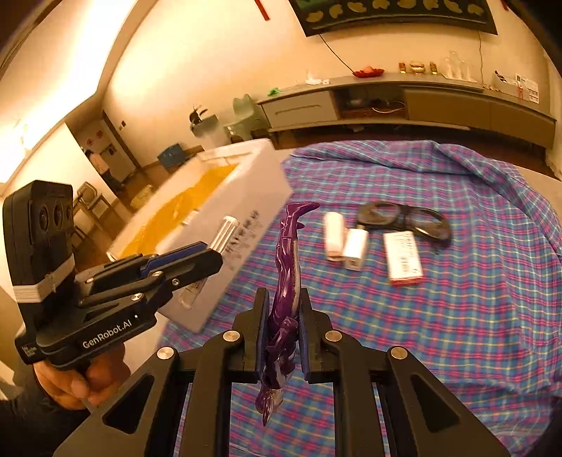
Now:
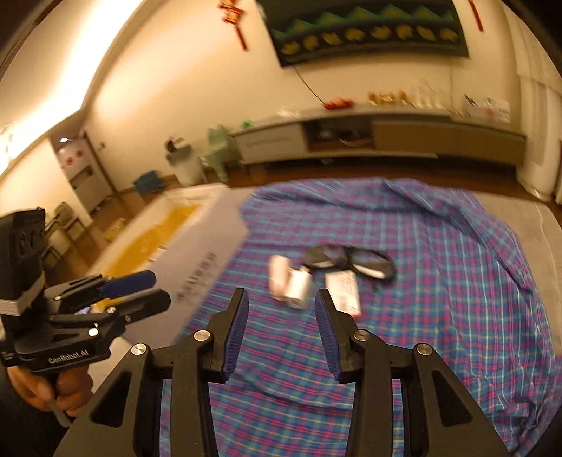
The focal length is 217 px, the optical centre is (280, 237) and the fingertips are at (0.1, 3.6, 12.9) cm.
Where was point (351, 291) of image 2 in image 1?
[412, 252]
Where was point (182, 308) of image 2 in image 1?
[223, 273]
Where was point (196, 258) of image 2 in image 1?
[239, 216]
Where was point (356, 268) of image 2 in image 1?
[414, 228]
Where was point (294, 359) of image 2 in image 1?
[353, 326]
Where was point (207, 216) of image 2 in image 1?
[248, 172]
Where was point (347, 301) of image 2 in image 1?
[409, 263]
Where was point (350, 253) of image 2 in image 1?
[406, 213]
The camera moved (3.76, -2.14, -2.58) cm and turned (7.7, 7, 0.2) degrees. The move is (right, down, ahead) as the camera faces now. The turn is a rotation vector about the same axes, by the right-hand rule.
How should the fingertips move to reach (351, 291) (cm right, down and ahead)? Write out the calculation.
In image 1: (412, 252)
Lens distortion: too large to triangulate
Estimated depth ≈ 26.2 cm
Right of the camera ≈ 9.2 cm
Down from the camera ≈ 6.9 cm
From the fingertips = (right, down, depth) - fingertips = (9.2, 6.9, 26.2) - (0.1, 3.6, 12.9) = (9.1, 3.3, 13.3) cm
Would closing now pinch that exact spot? no
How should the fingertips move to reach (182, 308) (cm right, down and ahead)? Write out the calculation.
In image 1: (223, 273)
Lens distortion: too large to triangulate
Estimated depth ≈ 29.8 cm
Right of the camera ≈ -15.1 cm
Down from the camera ≈ 10.9 cm
From the fingertips = (right, down, depth) - fingertips = (-15.1, 10.9, 29.8) - (0.1, 3.6, 12.9) = (-15.2, 7.3, 16.9) cm
Would closing now pinch that exact spot? no
